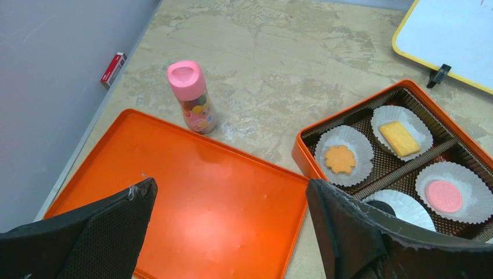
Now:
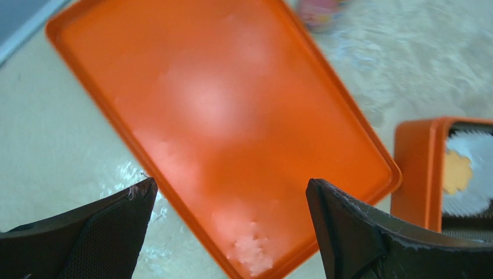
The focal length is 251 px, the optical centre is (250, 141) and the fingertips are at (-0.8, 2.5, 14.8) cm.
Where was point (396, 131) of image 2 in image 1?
[292, 156]
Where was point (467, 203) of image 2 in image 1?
[363, 171]
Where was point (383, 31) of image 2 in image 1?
[248, 108]
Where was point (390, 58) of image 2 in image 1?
[262, 120]
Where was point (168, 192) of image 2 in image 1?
out of view
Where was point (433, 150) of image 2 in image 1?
[304, 153]
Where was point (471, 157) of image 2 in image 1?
[346, 143]
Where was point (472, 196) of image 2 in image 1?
[363, 164]
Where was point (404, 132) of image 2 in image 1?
[295, 154]
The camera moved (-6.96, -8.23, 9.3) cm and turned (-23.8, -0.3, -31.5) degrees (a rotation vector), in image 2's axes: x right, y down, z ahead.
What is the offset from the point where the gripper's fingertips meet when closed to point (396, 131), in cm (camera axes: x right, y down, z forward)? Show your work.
In image 1: (292, 156)
Lens distortion: small
Without the rotation = (292, 156) rotated by (23.8, 0.3, 31.5) degrees = (310, 75)
Shift in x = 310 - 396 = -86 px
Pixels from centre = 310 - 250 = 60 px
Depth = (focal length * move right - pixels from centre * move ahead) / shift = (251 * (-6.96) - 60 * 9.3) / (-86) = (-1746.96 - 558) / (-86) = -2304.96 / (-86) = 26.8 cm
Right of the camera: about 15.7 cm
Down from the camera: about -1.2 cm
From the fingertips = (right, down, depth) - fingertips = (15.7, -1.2, 26.8) - (-0.8, 2.5, 14.8) = (16.5, -3.7, 12.0) cm
Would the fingertips close on that exact spot? no
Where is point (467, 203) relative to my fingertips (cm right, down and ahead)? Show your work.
In image 1: (363, 171)
Lens distortion: small
Without the rotation = (363, 171) rotated by (23.8, 0.3, 31.5) degrees = (359, 126)
Shift in x = 359 - 467 = -108 px
Pixels from centre = 359 - 250 = 109 px
Depth = (focal length * move right - pixels from centre * move ahead) / shift = (251 * (-6.96) - 109 * 9.3) / (-108) = (-1746.96 - 1013.7) / (-108) = -2760.66 / (-108) = 25.6 cm
Right of the camera: about 22.5 cm
Down from the camera: about 6.4 cm
From the fingertips = (right, down, depth) - fingertips = (22.5, 6.4, 25.6) - (-0.8, 2.5, 14.8) = (23.3, 3.9, 10.8) cm
Would the fingertips close on that exact spot? no
